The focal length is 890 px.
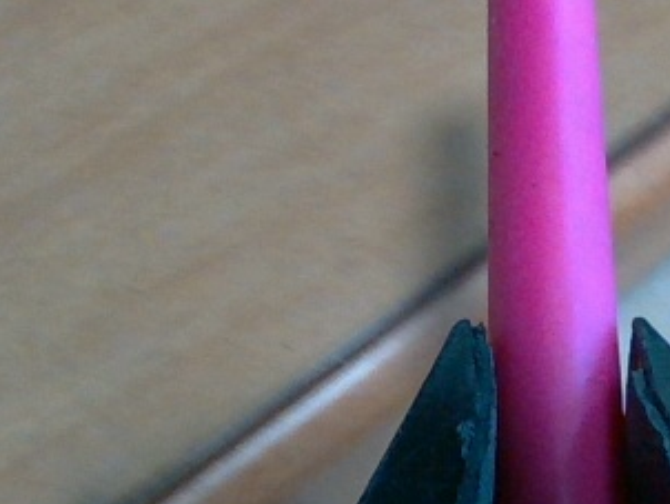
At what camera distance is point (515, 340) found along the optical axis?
0.099 meters

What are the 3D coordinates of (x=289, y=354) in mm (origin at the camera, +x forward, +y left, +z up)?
(188, 9, -21)

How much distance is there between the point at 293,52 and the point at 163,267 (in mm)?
68

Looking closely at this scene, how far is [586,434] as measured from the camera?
9.2 centimetres

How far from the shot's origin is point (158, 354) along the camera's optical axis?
19.4 cm

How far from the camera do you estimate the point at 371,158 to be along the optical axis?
0.210m

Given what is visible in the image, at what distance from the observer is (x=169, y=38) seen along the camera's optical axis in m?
0.243

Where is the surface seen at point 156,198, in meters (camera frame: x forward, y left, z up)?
(0.215, 0.041, 0.013)

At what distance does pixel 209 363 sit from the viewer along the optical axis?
0.190 meters

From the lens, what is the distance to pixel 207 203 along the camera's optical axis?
0.692ft

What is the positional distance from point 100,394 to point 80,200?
0.167ft

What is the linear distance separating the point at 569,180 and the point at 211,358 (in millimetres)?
104

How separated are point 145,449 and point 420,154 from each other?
87 mm

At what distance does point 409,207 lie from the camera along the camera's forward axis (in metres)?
0.201

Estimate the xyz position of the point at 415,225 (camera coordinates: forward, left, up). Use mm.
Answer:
(198, -18, 6)

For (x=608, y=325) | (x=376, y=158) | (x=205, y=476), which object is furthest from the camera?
(x=376, y=158)

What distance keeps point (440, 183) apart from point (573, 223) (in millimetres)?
100

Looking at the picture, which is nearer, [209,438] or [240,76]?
[209,438]

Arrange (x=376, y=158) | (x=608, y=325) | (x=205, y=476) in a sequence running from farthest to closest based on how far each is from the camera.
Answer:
(x=376, y=158) → (x=205, y=476) → (x=608, y=325)

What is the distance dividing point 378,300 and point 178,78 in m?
0.086

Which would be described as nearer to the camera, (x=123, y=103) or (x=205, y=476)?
(x=205, y=476)

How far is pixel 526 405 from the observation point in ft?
0.310
